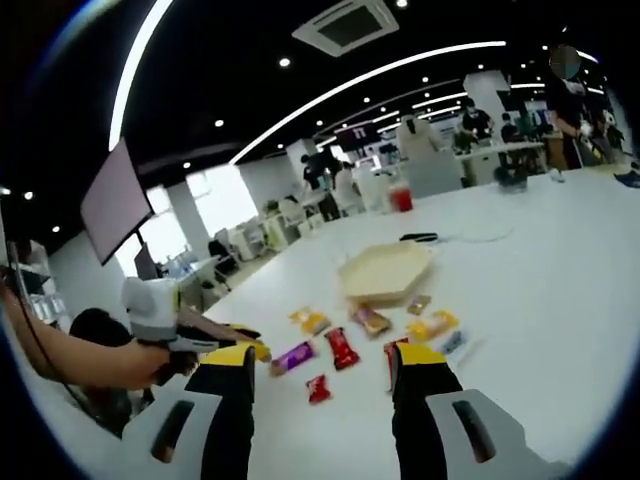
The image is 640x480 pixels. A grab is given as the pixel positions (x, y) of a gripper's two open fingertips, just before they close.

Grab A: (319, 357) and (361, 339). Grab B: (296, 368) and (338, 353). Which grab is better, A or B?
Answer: A

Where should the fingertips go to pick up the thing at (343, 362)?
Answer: [[325, 354], [355, 341]]

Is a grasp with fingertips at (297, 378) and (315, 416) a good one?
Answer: No

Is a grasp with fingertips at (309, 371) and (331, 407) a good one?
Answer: Yes

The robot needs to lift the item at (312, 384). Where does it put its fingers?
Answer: [[314, 370], [323, 411]]

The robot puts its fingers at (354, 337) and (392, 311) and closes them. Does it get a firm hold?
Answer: Yes

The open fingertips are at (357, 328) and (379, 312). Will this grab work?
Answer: Yes

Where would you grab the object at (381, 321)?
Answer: [[356, 328], [382, 312]]

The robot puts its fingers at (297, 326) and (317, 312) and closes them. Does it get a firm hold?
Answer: Yes

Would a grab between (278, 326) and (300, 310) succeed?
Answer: No

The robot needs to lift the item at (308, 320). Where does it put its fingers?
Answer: [[289, 328], [322, 306]]

